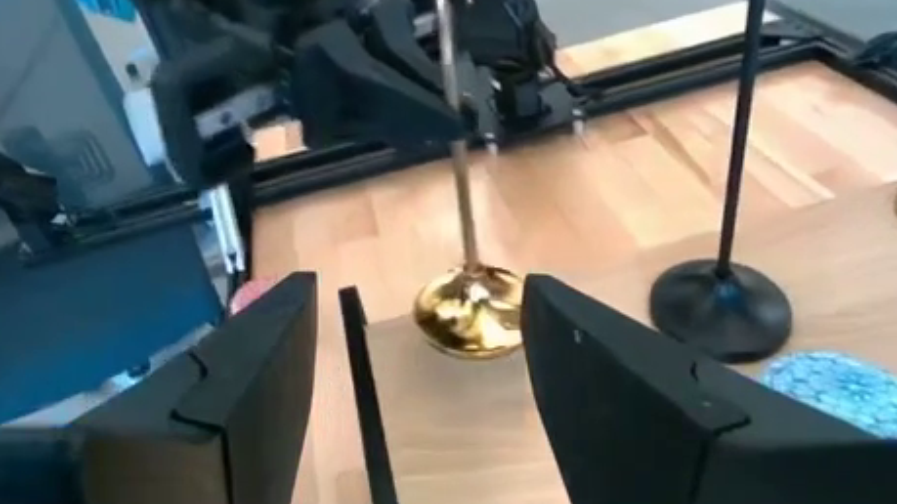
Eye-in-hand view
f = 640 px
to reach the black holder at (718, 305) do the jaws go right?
Yes.

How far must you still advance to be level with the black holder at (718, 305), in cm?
About 19.1 centimetres along the axis.

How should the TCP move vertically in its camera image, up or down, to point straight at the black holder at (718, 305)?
Down.

